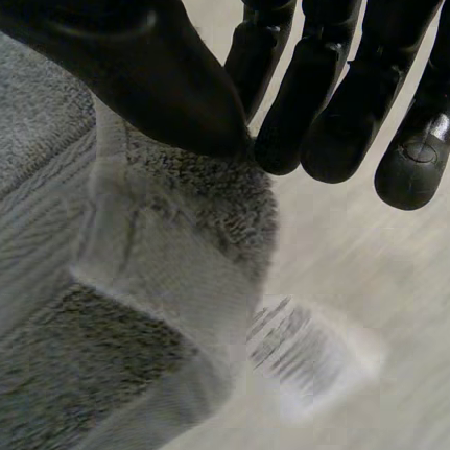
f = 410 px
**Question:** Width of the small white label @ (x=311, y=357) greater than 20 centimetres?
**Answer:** No.

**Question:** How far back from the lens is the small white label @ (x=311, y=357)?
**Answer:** 49.4 centimetres.

